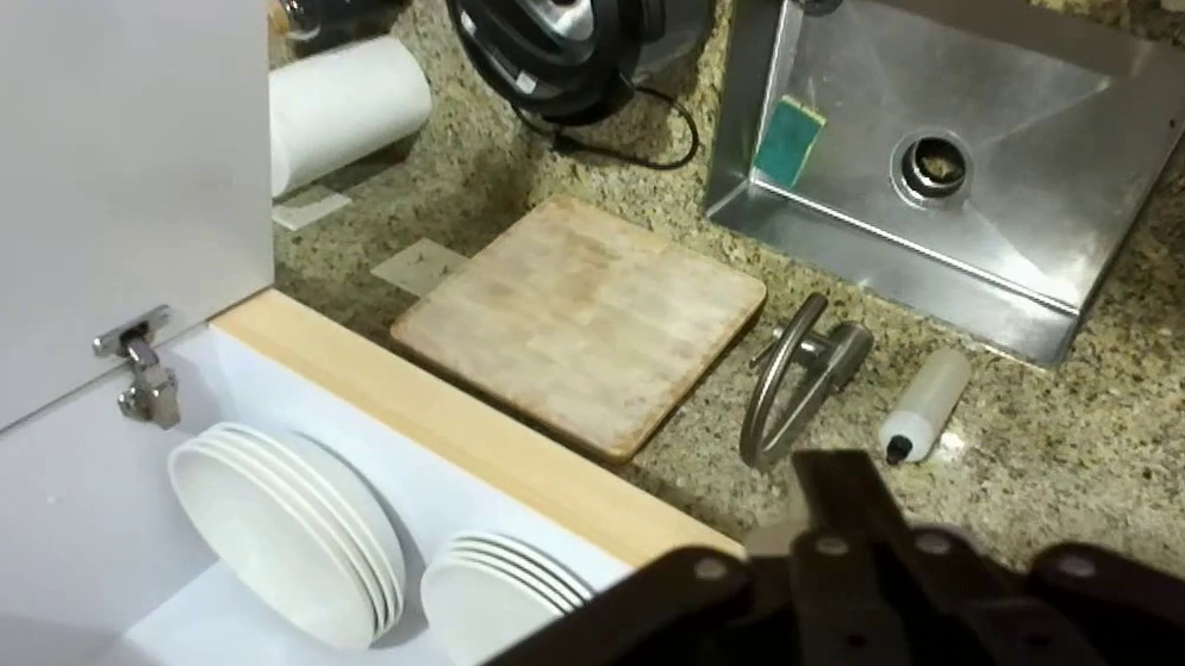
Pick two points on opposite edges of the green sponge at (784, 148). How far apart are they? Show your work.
True size ≈ 11.0 cm
Endpoints: (770, 177), (805, 107)
Apparent size = √((805 - 770)² + (177 - 107)²) = 78 px
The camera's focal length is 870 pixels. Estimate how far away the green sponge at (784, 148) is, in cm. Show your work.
Distance from the camera = focal length × true size / apparent size = 870 × 11.0 / 78 = 122.7 cm
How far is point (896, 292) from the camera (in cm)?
115.4
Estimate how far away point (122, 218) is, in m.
0.588
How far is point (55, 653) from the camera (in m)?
0.759
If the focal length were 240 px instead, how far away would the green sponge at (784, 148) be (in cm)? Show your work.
Distance from the camera = focal length × true size / apparent size = 240 × 11.0 / 78 = 33.8 cm
